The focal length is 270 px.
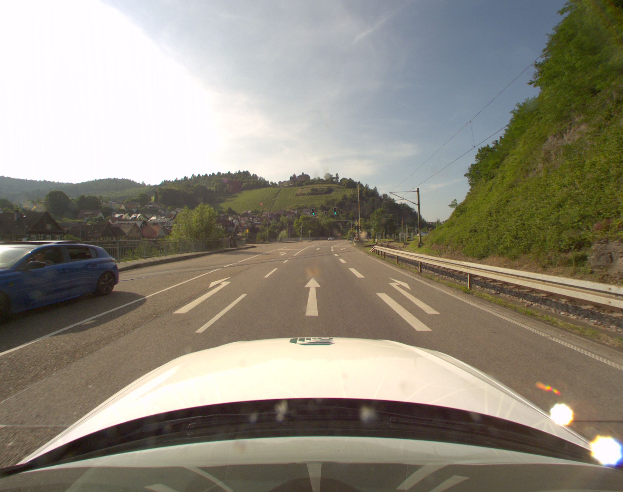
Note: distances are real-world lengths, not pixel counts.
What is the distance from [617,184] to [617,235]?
2.90m

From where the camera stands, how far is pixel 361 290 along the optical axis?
7863 mm

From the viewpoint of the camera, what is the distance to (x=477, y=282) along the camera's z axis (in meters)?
9.08

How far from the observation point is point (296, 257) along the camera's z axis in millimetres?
21629

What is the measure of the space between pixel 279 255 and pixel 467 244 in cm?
1533

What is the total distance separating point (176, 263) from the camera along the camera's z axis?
16576mm

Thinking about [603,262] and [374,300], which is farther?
[603,262]

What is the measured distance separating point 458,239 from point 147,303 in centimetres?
2258

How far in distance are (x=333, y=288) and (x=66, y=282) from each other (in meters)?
6.49

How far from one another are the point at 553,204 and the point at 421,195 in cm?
1931

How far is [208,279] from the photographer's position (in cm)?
1002

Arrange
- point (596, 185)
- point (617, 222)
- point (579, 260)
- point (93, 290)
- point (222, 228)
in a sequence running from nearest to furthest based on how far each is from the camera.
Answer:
point (93, 290) < point (617, 222) < point (579, 260) < point (596, 185) < point (222, 228)

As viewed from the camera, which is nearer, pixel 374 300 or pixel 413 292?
pixel 374 300

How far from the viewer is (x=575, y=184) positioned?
44.1 ft

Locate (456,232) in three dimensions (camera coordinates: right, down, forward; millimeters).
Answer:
(12276, -1136, 22846)

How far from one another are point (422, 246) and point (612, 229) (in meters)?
23.2

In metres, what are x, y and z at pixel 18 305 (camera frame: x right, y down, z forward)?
(-5.44, 1.07, 4.90)

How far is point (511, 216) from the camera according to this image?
17.0m

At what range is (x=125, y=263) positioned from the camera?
7869 mm

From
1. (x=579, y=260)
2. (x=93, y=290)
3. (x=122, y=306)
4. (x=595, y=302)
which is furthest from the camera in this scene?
(x=579, y=260)

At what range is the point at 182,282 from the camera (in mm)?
9224

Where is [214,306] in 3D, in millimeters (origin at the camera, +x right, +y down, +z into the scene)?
(-2177, 1332, 5990)

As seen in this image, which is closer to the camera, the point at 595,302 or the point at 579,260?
the point at 595,302
